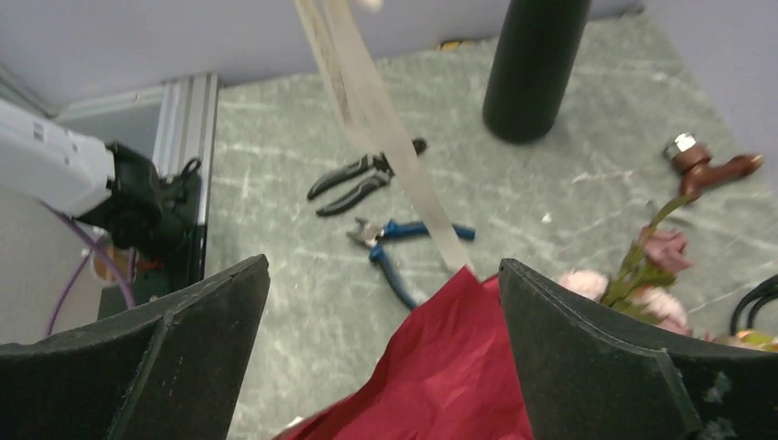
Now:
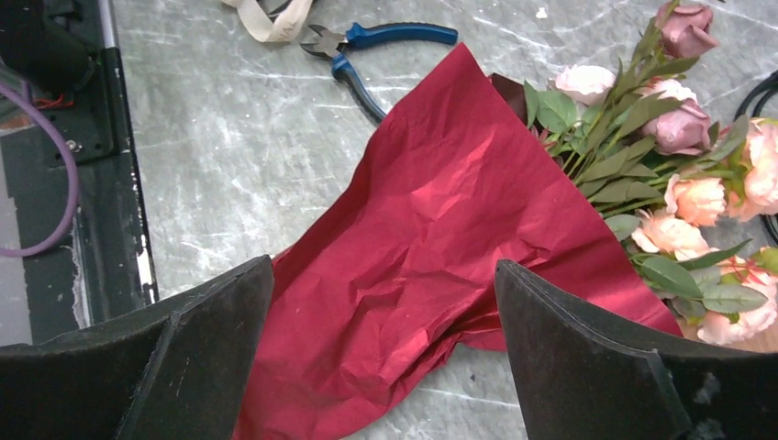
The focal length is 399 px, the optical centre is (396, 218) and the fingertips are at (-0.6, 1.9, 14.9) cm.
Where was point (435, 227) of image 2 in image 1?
[442, 415]
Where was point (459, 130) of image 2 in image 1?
[466, 330]
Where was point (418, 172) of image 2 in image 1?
[430, 363]
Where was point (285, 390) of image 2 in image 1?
out of view
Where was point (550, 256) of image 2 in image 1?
out of view
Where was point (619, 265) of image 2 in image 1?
out of view
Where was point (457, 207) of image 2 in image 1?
[463, 398]
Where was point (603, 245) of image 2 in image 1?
out of view
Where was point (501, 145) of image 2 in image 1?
[501, 345]
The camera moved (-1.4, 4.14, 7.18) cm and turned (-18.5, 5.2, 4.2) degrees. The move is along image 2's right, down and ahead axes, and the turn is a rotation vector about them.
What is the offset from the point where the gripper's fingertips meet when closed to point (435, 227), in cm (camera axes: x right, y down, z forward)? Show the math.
Match in image 1: (442, 415)
Lens distortion: small
With the camera's turn undone = (442, 415) rotated by (18.5, -5.2, -4.2) degrees = (411, 270)
Shift in y = 270 - 227 = 43 px
Pixels from centre = 270 - 218 = 52 px
Depth = (focal length × move down - pixels from centre × move ahead) / shift = (399 × 4.14 - 52 × 7.18) / 43 = (1651.86 - 373.36) / 43 = 1278.5 / 43 = 29.7 cm
Right of the camera = (x - centre x) × depth / focal length = (435 - 396) × 29.7 / 399 = 2.9 cm
Down from the camera = (y - centre y) × depth / focal length = (227 - 218) × 29.7 / 399 = 0.7 cm
Offset = (right, down, depth) - fingertips = (2.9, 0.7, 29.7) - (-0.6, 1.9, 14.9) = (3.5, -1.2, 14.8) cm
Would the fingertips close on that exact spot? no
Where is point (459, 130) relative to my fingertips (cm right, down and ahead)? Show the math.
Match in image 1: (466, 330)
Lens distortion: small
With the camera's turn undone = (466, 330) rotated by (18.5, -5.2, -4.2) degrees = (430, 194)
Shift in y = 194 - 130 = 64 px
Pixels from centre = 194 - 218 = -24 px
Depth = (focal length × move down - pixels from centre × move ahead) / shift = (399 × 4.14 - (-24) × 7.18) / 64 = (1651.86 - (-172.32)) / 64 = 1824.18 / 64 = 28.5 cm
Right of the camera = (x - centre x) × depth / focal length = (459 - 396) × 28.5 / 399 = 4.5 cm
Down from the camera = (y - centre y) × depth / focal length = (130 - 218) × 28.5 / 399 = -6.3 cm
Offset = (right, down, depth) - fingertips = (4.5, -6.3, 28.5) - (-0.6, 1.9, 14.9) = (5.1, -8.2, 13.6) cm
Would the fingertips close on that exact spot? no
